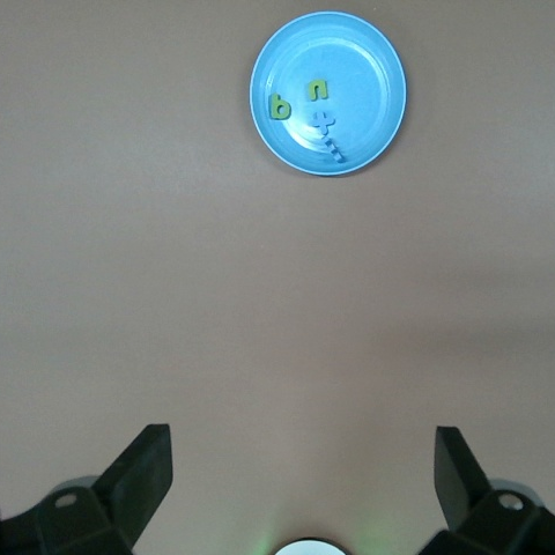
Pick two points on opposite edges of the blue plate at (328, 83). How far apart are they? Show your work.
Actual size ~ 20.0 cm
Edges: (257, 58), (397, 127)
Size in the image = sqrt((397 - 257)**2 + (127 - 58)**2) = 156 px
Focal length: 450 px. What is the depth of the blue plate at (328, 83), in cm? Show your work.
Depth = focal length * actual size / size in the image = 450 * 20.0 / 156 = 57.7 cm
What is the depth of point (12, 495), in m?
0.70
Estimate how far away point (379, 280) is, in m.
0.63
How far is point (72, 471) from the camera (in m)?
0.69
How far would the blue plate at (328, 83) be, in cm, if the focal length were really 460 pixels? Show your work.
Depth = focal length * actual size / size in the image = 460 * 20.0 / 156 = 59.0 cm
